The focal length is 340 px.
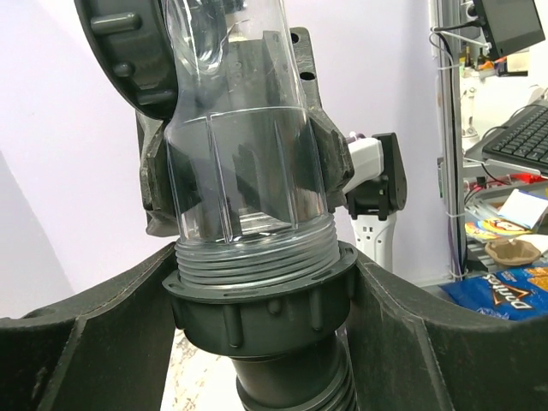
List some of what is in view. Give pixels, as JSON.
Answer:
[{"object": "clear fitting", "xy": [249, 171]}]

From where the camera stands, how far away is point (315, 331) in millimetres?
99

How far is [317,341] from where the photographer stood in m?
0.100

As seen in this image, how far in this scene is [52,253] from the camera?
90.4 centimetres

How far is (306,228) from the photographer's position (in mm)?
103

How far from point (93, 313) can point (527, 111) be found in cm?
87.9

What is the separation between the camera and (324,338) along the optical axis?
0.109 m

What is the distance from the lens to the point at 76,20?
690 millimetres

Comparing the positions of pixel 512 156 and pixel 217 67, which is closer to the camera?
pixel 217 67

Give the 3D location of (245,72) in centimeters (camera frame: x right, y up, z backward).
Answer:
(-0.9, 4.1, -9.9)

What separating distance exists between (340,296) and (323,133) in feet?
0.173

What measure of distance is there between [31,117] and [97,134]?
0.508 feet

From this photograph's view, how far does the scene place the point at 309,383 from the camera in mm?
110

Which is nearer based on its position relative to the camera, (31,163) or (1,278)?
(1,278)

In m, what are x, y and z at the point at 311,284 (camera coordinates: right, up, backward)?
(0.010, -0.022, -0.097)

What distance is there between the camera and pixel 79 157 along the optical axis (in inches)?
31.59

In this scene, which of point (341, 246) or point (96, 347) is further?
point (341, 246)

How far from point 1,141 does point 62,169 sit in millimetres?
150
